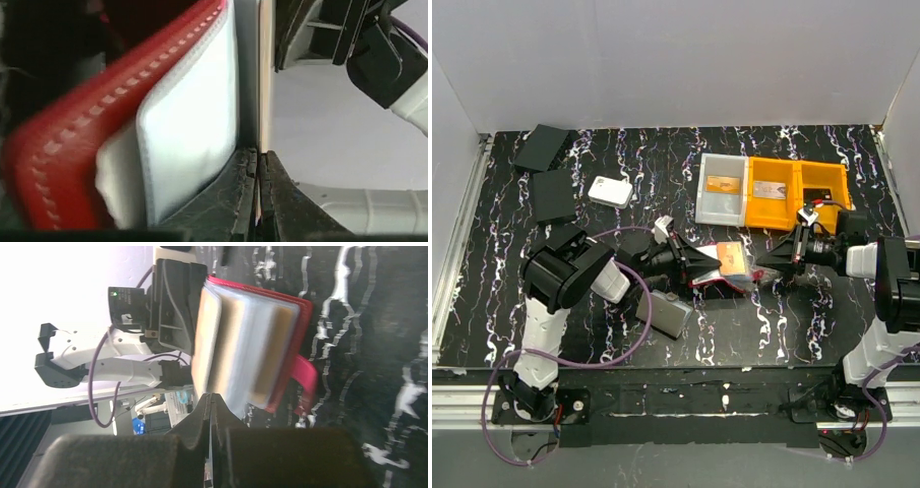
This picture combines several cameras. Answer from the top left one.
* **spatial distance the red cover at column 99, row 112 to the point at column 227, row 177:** 4.3 cm.
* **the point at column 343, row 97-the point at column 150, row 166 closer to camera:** The point at column 150, row 166.
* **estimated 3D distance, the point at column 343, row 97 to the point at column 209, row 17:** 63.0 cm.
